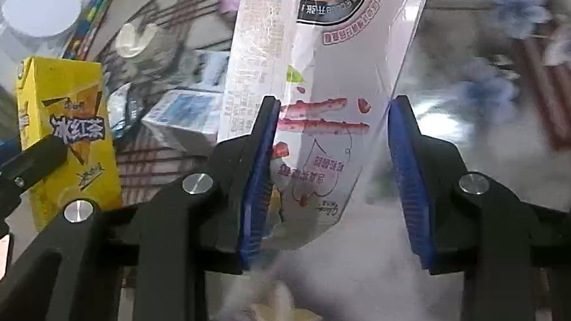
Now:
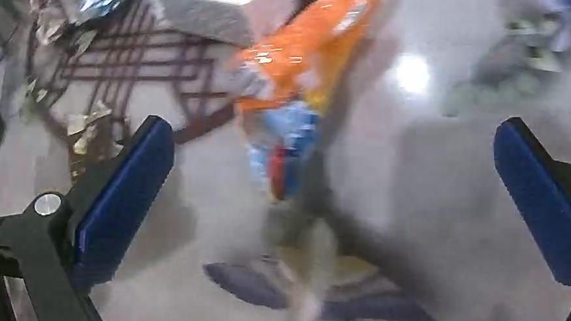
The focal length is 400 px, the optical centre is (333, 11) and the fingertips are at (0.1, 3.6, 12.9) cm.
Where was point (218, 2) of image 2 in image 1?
[196, 132]
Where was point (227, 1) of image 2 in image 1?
[203, 131]
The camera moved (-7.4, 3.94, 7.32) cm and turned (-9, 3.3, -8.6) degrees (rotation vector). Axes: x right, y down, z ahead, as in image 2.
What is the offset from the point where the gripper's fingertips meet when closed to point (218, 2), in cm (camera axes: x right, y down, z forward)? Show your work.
Same point in image 1: (196, 132)
Lens distortion: too large to triangulate
Estimated depth ≈ 24.9 cm
Right of the camera ≈ -7.4 cm
Down from the camera ≈ -0.6 cm
From the fingertips = (right, down, depth) - fingertips = (-7.4, -0.6, 24.9) - (0.1, 3.6, 12.9) = (-7.5, -4.2, 12.0) cm
If I closed now, would that point be between the fingertips? no
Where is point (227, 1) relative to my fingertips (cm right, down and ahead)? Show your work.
Same point in image 1: (203, 131)
Lens distortion: too large to triangulate
Estimated depth ≈ 24.6 cm
Right of the camera ≈ -6.7 cm
Down from the camera ≈ -0.6 cm
From the fingertips = (right, down, depth) - fingertips = (-6.7, -0.6, 24.6) - (0.1, 3.6, 12.9) = (-6.8, -4.2, 11.7) cm
If I closed now, would that point be between the fingertips? no
